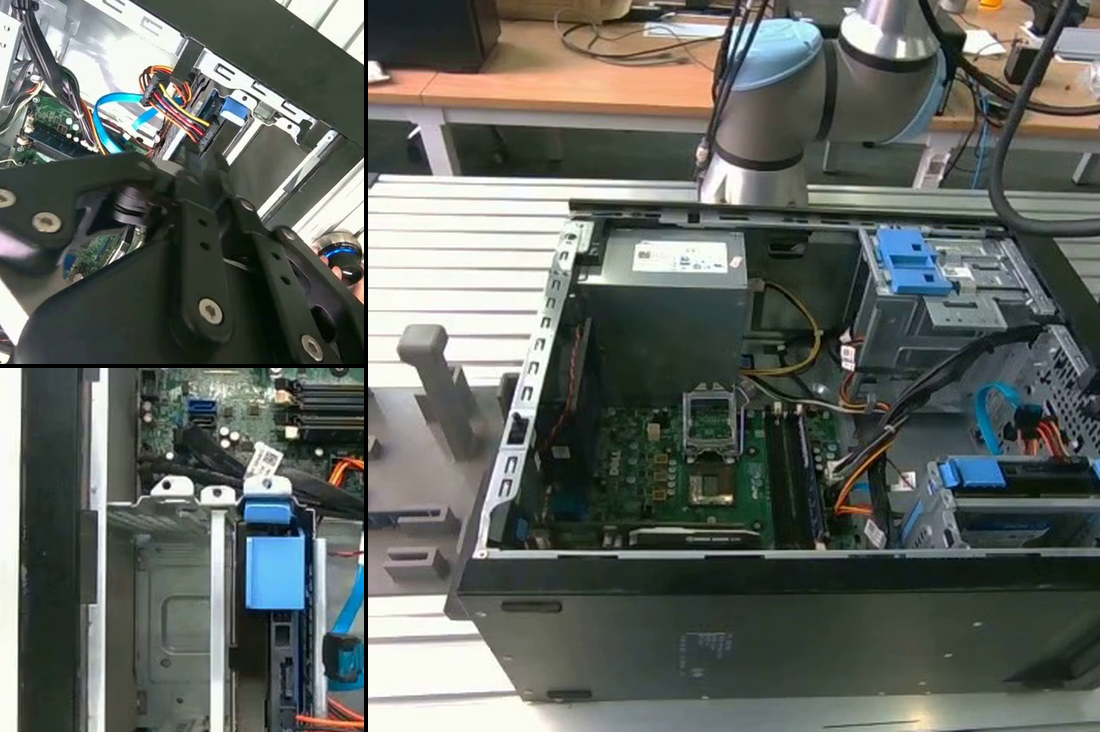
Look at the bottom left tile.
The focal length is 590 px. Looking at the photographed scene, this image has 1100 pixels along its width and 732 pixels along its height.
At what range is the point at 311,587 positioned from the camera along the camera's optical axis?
8.56 inches

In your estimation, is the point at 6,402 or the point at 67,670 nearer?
the point at 67,670

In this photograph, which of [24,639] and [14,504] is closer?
[24,639]

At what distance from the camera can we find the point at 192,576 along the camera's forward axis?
1.206 ft

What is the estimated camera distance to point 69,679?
0.661ft

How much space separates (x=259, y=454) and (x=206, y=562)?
0.10 meters

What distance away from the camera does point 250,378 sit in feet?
1.16

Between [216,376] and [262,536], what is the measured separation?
0.17 metres

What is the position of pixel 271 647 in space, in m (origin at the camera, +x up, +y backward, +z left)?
(-0.036, -0.214, -0.033)

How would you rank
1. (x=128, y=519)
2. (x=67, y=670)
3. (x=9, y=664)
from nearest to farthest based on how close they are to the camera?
1. (x=67, y=670)
2. (x=128, y=519)
3. (x=9, y=664)

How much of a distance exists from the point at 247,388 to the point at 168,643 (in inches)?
6.37

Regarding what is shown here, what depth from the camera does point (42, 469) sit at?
0.20 m

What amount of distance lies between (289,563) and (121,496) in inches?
5.18

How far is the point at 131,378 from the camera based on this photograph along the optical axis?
34.2cm

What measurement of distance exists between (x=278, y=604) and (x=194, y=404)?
181mm

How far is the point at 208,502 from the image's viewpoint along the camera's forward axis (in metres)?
0.21

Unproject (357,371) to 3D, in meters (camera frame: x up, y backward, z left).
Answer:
(0.108, -0.345, -0.105)

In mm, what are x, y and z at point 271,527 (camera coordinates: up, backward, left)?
(8, -212, -32)

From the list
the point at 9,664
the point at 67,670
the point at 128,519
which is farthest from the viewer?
the point at 9,664

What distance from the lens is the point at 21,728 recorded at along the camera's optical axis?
20.3 cm

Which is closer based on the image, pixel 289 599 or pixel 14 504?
pixel 289 599

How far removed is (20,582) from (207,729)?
16.9 cm

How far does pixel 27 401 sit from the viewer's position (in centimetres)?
20.6
